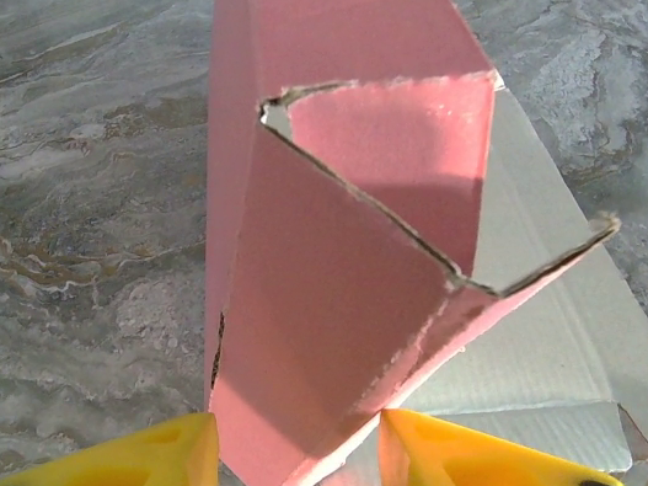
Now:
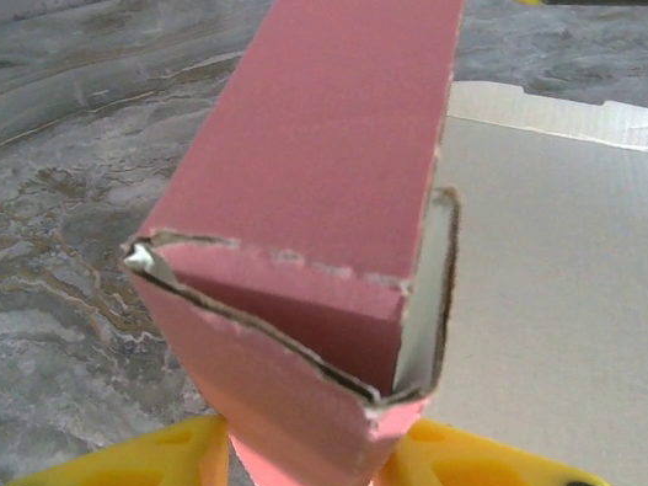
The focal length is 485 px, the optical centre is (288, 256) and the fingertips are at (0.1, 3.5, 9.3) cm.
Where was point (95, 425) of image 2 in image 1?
[40, 366]
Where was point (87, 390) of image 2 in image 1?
[24, 340]
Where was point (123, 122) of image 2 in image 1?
out of view
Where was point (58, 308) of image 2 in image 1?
out of view
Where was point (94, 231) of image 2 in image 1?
out of view
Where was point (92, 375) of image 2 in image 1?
[26, 327]
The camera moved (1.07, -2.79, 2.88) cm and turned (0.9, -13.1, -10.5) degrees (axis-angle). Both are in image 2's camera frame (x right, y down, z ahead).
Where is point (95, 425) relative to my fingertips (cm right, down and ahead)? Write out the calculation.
In image 1: (40, 366)
Lens distortion: small
Without the rotation = (40, 366) rotated by (-0.9, 13.1, 10.5) degrees = (152, 331)
Disparity in y = 331 − 425 = -94 px
Pixels from centre = 331 − 256 = 75 px
Depth = (focal length × move down − pixels from centre × move ahead) / disparity = (485 × (-2.79) − 75 × 2.88) / (-94) = (-1353.15 − 216) / (-94) = -1569.15 / (-94) = 16.7 cm
Right of the camera = (x − centre x) × depth / focal length = (95 − 288) × 16.7 / 485 = -6.6 cm
Down from the camera = (y − centre y) × depth / focal length = (425 − 256) × 16.7 / 485 = 5.8 cm
From the fingertips = (right, down, depth) − fingertips = (-6.6, 5.8, 16.7) − (0.1, 3.5, 9.3) = (-6.7, 2.3, 7.4) cm
Between the fingers? no
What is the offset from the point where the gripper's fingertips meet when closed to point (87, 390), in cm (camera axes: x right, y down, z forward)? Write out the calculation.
In image 1: (24, 340)
Lens distortion: small
Without the rotation = (24, 340) rotated by (-0.9, 13.1, 10.5) degrees = (143, 304)
Disparity in y = 304 − 390 = -86 px
Pixels from centre = 304 − 256 = 48 px
Depth = (focal length × move down − pixels from centre × move ahead) / disparity = (485 × (-2.79) − 48 × 2.88) / (-86) = (-1353.15 − 138.24) / (-86) = -1491.39 / (-86) = 17.3 cm
Right of the camera = (x − centre x) × depth / focal length = (87 − 288) × 17.3 / 485 = -7.2 cm
Down from the camera = (y − centre y) × depth / focal length = (390 − 256) × 17.3 / 485 = 4.8 cm
From the fingertips = (right, down, depth) − fingertips = (-7.2, 4.8, 17.3) − (0.1, 3.5, 9.3) = (-7.3, 1.3, 8.0) cm
Between the fingers? no
